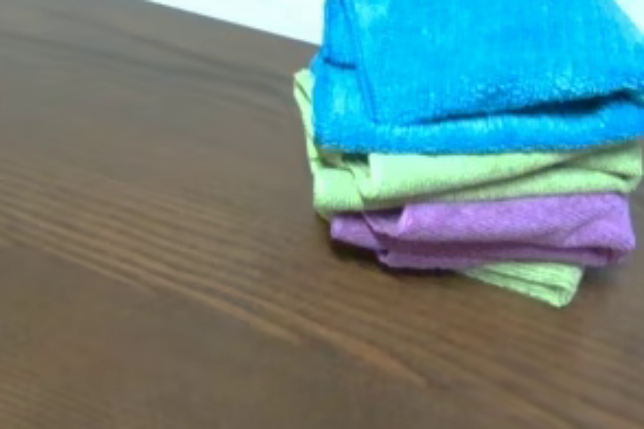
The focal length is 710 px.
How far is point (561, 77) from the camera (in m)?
0.312
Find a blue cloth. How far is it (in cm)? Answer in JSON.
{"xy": [483, 60], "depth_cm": 32.3}
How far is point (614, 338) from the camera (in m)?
0.373
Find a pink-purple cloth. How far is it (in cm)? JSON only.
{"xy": [566, 228], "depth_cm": 34.5}
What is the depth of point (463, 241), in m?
0.357
